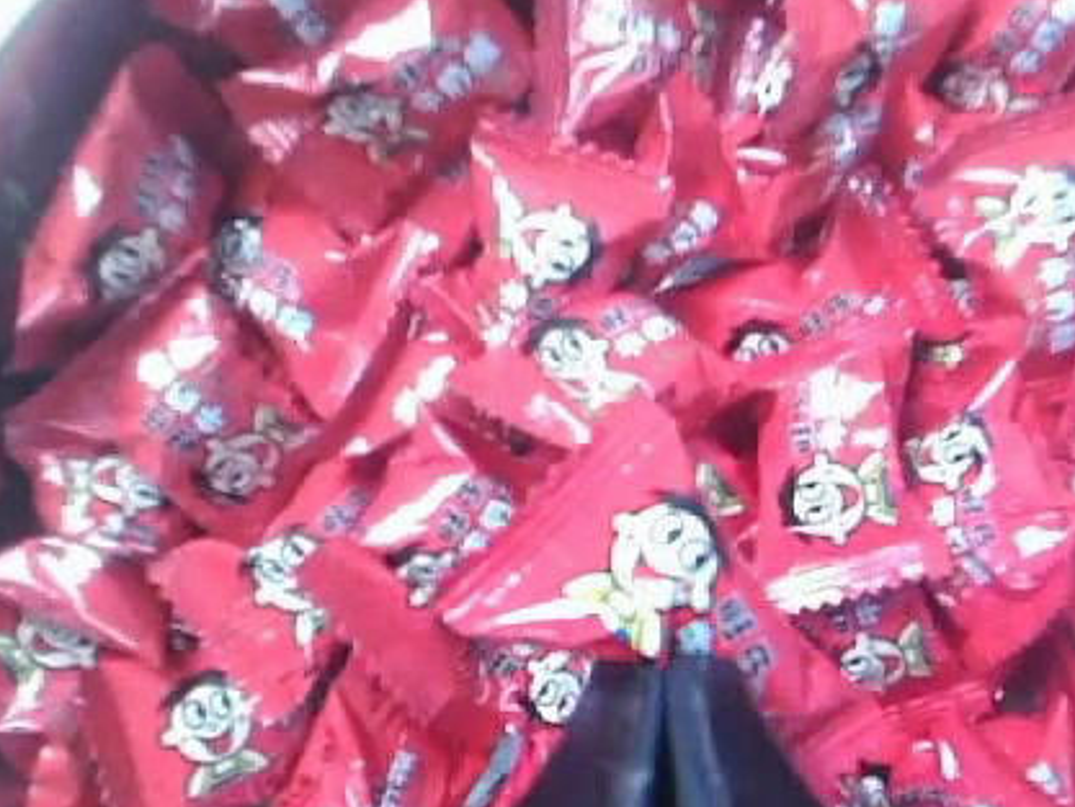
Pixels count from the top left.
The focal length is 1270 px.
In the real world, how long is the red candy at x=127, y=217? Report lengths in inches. 1.7 inches
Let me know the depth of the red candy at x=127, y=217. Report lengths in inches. 6.8 inches
